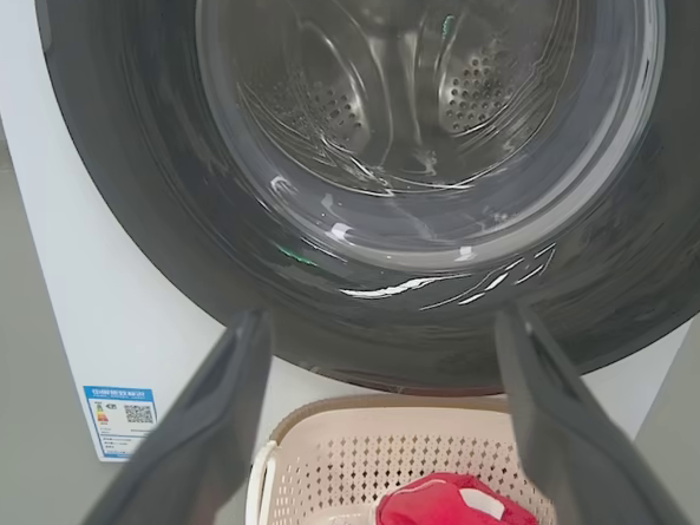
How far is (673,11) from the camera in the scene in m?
0.366

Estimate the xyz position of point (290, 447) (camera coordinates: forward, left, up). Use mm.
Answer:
(560, 55, -183)

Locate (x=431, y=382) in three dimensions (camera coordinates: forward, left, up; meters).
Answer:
(0.476, -0.070, -0.102)

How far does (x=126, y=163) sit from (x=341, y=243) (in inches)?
6.92

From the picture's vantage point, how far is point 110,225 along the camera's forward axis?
1.623 feet

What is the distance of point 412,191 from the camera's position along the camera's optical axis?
20.01 inches

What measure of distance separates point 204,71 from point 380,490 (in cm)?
46.7

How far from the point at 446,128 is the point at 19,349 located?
0.707m

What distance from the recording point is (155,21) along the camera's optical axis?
1.316 ft

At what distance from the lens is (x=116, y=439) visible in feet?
2.087

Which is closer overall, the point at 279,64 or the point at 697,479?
the point at 279,64

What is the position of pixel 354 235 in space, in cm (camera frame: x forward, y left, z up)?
(49.2, -0.6, 2.2)

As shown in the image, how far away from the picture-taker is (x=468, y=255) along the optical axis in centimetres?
48.3

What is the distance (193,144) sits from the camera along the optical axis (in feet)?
1.439

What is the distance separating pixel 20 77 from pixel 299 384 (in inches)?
14.06

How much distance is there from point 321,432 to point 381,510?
10.7 cm

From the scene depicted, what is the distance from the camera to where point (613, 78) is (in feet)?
1.370

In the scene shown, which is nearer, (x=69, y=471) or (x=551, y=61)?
(x=551, y=61)

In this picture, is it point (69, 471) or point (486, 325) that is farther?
point (69, 471)

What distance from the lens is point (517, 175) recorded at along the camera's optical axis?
1.586 ft

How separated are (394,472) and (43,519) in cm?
38.1
